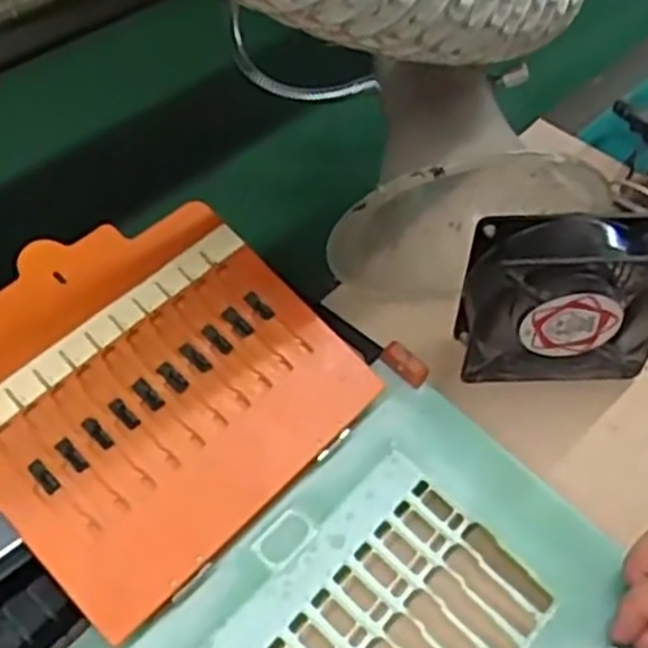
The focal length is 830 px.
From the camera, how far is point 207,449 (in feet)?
1.470

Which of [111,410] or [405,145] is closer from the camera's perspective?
[111,410]

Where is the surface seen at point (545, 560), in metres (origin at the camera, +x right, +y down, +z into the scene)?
(0.122, 0.129, 0.466)

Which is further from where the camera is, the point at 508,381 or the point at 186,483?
the point at 508,381

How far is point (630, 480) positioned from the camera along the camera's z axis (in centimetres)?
50.5

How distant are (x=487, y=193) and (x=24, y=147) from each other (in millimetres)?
464

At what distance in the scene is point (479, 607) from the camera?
1.484 ft

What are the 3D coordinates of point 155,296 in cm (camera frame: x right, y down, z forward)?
(-9.7, -1.6, 47.7)

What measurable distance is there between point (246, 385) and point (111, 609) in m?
0.132

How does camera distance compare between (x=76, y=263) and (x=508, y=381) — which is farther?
(x=508, y=381)

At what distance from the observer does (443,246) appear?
581 mm

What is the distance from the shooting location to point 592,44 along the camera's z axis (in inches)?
39.83

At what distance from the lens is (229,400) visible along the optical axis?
1.512 ft

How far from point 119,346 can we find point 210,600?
14.2 centimetres

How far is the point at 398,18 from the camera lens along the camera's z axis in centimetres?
32.0

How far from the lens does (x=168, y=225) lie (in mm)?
498

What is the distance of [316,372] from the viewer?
1.575 feet

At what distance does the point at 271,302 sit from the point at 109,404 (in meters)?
0.110

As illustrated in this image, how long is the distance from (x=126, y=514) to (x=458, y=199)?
0.298m

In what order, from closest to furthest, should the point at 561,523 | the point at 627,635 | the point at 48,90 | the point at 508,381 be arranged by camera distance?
the point at 627,635, the point at 561,523, the point at 508,381, the point at 48,90

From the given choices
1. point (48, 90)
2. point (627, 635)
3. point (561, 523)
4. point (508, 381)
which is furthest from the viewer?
point (48, 90)

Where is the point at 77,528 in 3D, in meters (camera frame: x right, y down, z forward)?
(-0.121, 0.100, 0.413)

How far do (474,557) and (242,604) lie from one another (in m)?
0.128
